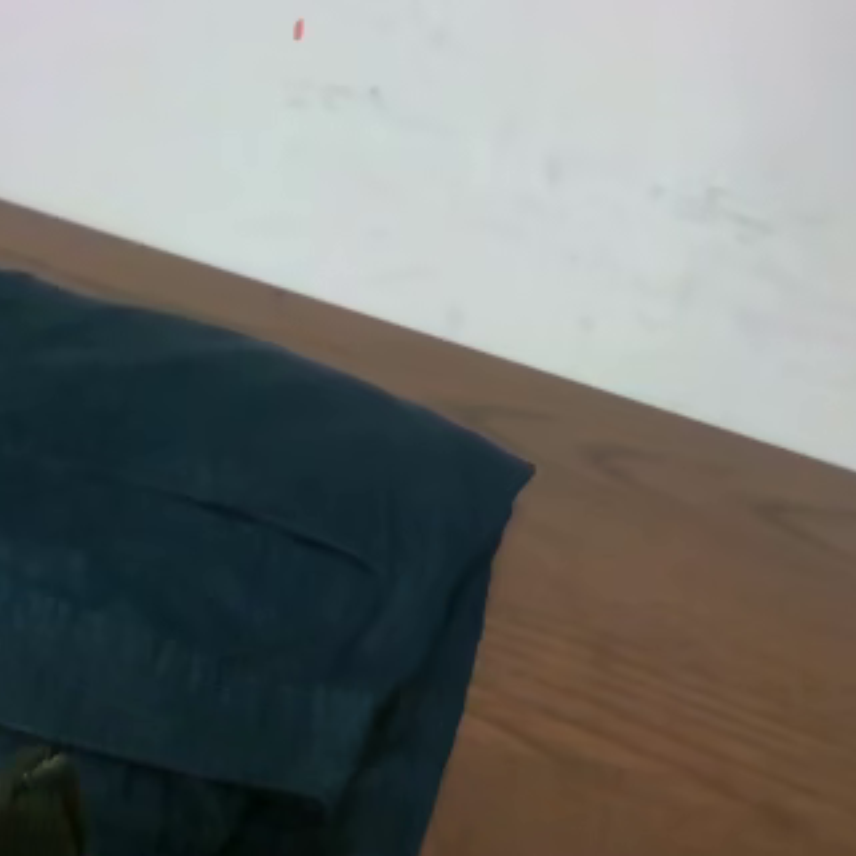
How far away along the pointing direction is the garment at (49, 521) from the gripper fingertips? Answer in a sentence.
The fingertips would draw even with the garment at (49, 521) after a forward move of 0.175 metres.
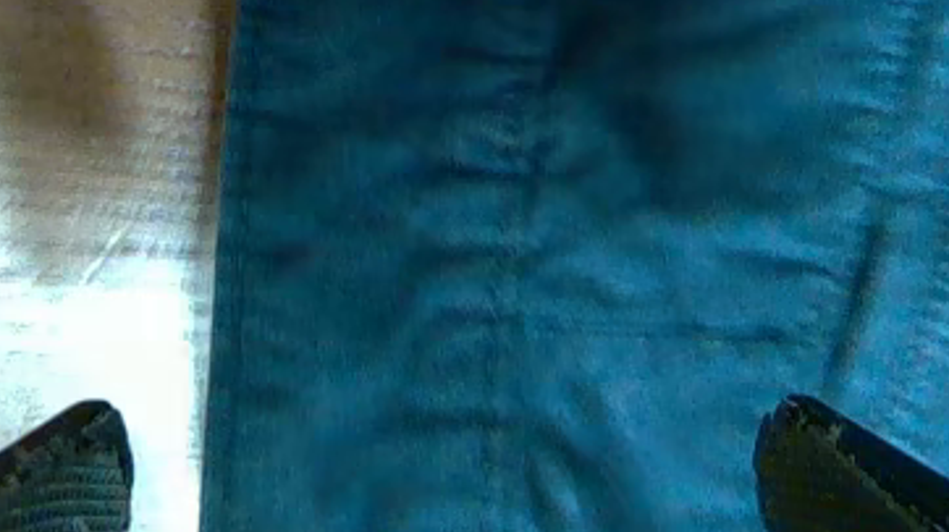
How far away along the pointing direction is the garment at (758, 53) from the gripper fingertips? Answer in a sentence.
The fingertips would draw even with the garment at (758, 53) after a forward move of 0.062 metres.
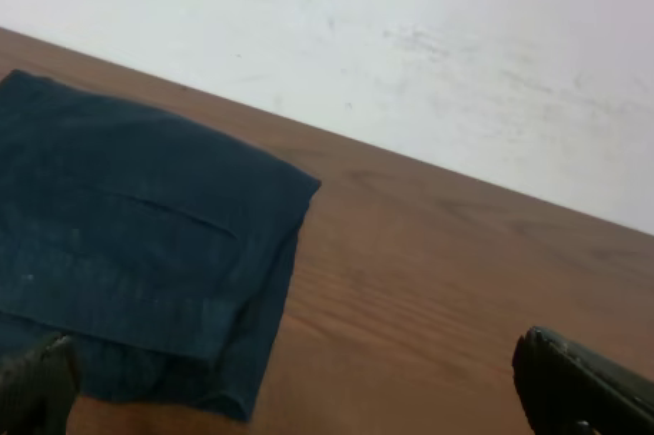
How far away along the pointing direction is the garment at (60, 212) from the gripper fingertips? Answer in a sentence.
The fingertips would draw even with the garment at (60, 212) after a forward move of 0.174 metres.
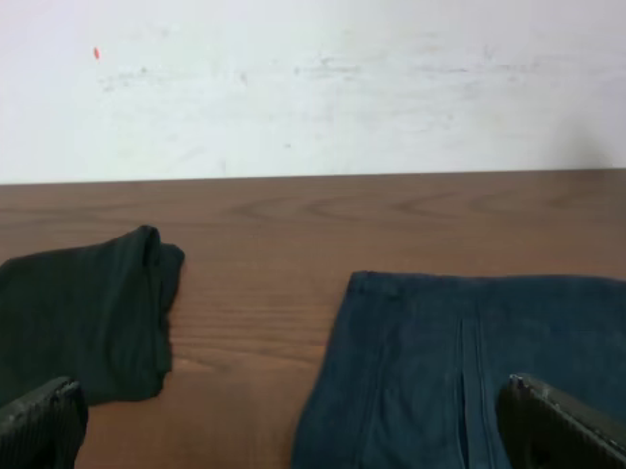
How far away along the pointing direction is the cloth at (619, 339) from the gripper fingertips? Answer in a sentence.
The fingertips would draw even with the cloth at (619, 339) after a forward move of 0.196 metres.
